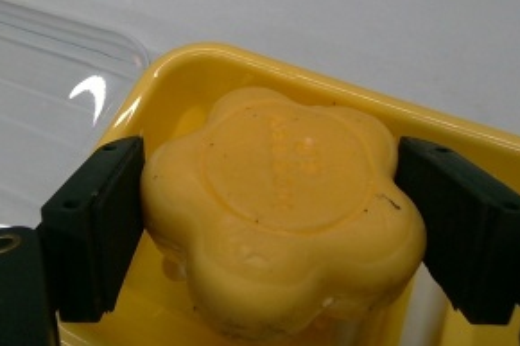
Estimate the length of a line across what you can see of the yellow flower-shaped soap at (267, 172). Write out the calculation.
True size ≈ 5.2 cm
Endpoints: (240, 90), (316, 318)
Apparent size = √((316 - 240)² + (318 - 90)²) = 240 px
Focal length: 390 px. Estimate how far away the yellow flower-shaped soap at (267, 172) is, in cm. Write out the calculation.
Distance from the camera = focal length · true size / apparent size = 390 · 5.2 / 240 = 8.4 cm
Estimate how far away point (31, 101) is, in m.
0.158
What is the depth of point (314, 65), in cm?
15.8
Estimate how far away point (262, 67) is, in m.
0.115
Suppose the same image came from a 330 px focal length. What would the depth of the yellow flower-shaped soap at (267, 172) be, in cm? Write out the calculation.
Distance from the camera = focal length · true size / apparent size = 330 · 5.2 / 240 = 7.2 cm
